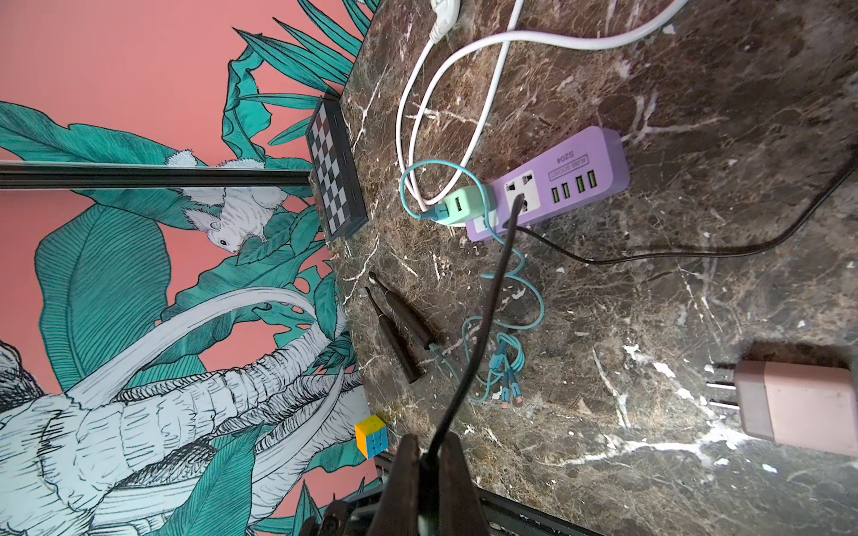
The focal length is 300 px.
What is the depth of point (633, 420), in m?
0.27
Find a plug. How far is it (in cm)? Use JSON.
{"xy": [439, 30], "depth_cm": 35.5}
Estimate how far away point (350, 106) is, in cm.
58.7
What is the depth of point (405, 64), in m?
0.44
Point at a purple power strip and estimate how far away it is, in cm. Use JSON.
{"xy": [579, 172], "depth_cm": 24.3}
